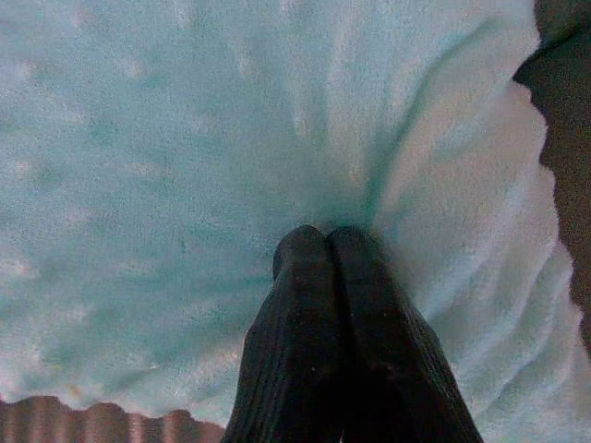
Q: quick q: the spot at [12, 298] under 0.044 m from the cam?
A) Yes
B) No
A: B) No
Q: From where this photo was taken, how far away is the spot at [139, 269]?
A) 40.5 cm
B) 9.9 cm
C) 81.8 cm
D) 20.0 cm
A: B) 9.9 cm
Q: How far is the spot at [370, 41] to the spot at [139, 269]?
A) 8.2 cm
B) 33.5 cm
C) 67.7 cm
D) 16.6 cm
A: A) 8.2 cm
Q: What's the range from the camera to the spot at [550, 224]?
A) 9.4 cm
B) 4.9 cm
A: A) 9.4 cm
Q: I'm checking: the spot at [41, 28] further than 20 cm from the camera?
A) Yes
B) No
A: B) No
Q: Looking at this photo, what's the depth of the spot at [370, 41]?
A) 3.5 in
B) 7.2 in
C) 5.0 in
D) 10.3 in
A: A) 3.5 in
